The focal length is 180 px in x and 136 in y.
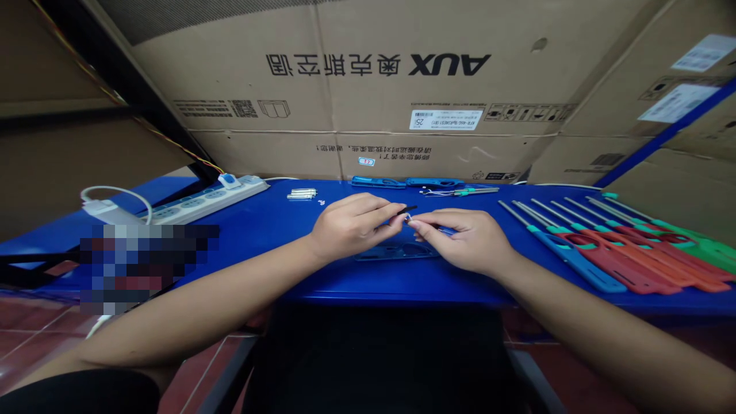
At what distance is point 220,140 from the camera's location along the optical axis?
0.456 m

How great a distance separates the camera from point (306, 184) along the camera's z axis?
0.525 metres

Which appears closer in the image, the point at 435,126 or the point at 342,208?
the point at 342,208

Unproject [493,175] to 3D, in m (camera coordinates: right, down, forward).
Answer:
(0.336, -0.117, 0.518)

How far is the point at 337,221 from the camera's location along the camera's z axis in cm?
18.6

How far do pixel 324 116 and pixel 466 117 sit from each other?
0.301 m

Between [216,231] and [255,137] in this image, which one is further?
[255,137]

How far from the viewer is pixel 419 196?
46.6cm

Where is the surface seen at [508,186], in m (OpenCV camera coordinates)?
(0.386, -0.077, 0.528)

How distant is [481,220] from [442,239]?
1.93 inches

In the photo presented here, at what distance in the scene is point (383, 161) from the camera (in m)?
0.486

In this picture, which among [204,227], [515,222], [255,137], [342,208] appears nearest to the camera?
[342,208]

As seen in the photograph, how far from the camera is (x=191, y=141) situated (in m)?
0.465

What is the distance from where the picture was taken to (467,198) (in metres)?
0.458

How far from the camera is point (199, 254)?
0.342 meters

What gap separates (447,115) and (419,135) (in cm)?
7.0

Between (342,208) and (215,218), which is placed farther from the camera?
(215,218)

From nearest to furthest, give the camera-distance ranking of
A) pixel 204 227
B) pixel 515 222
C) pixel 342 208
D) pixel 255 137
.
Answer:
pixel 342 208 → pixel 204 227 → pixel 515 222 → pixel 255 137

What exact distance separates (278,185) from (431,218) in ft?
1.481

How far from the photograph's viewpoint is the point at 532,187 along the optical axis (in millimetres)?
530

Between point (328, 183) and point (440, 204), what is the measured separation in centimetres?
32.5

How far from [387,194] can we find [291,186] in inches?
10.51

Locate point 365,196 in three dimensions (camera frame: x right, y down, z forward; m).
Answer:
(-0.010, -0.016, 0.212)
